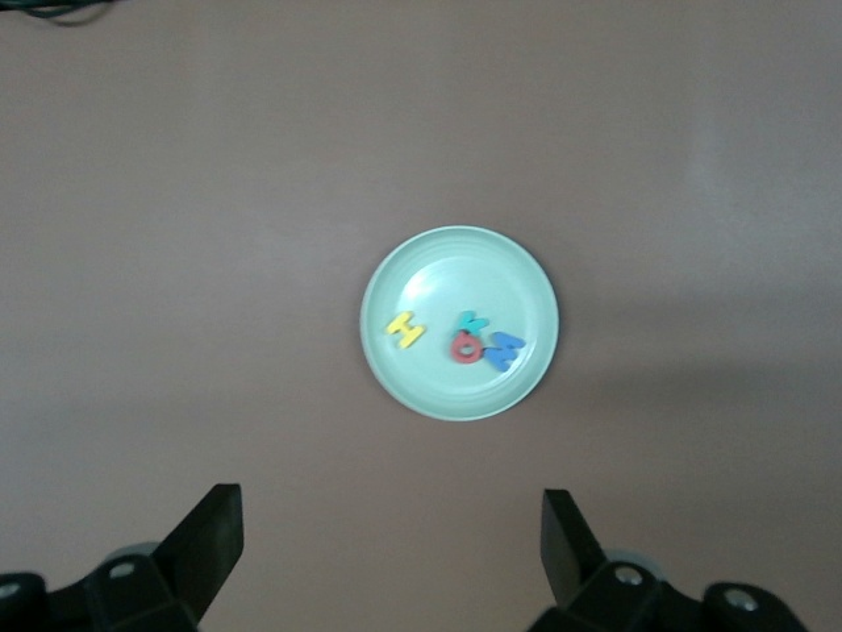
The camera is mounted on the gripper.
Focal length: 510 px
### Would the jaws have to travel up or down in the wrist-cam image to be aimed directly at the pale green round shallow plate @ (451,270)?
up

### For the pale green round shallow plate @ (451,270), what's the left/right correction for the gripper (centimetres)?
right by 3.8 cm

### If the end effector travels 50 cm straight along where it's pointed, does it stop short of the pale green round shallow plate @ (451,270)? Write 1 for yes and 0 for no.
0

